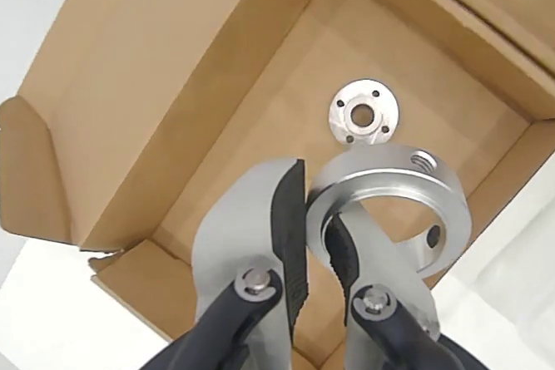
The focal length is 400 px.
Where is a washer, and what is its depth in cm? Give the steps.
Position in the image: (364, 110)
Edge pixels: (328, 113), (398, 110)
Span in the image = √((398 - 328)² + (113 - 110)²) = 70 px
Physical span ≈ 5.6 cm
Distance = focal length · physical span / span in the image = 400 · 5.6 / 70 = 32.0 cm
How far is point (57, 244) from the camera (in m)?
0.405
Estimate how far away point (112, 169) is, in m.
0.318
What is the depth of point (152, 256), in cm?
35.8
